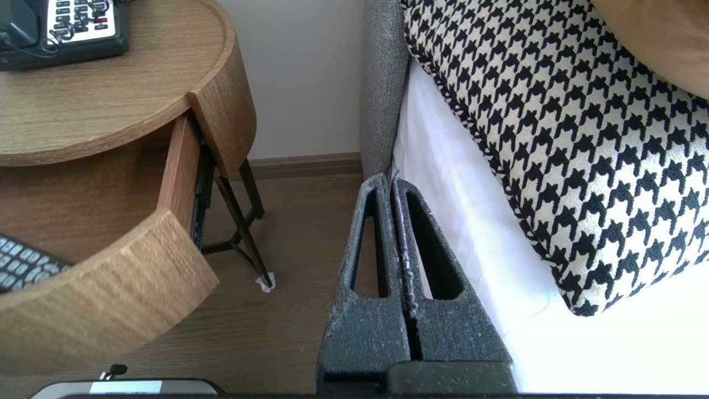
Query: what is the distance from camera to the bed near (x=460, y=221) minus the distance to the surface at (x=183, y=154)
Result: -4in
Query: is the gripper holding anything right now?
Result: No, it's empty.
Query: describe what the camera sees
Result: A dark gripper points down between a bed with a houndstooth pillow and a rounded wooden nightstand with a phone on top and an open drawer with a remote inside.
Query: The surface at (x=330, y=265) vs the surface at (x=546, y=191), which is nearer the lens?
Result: The surface at (x=546, y=191)
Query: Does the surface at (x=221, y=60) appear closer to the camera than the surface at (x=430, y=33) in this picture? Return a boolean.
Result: False
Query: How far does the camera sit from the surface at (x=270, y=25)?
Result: 26in
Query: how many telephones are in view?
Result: There is one telephone, partly in view.
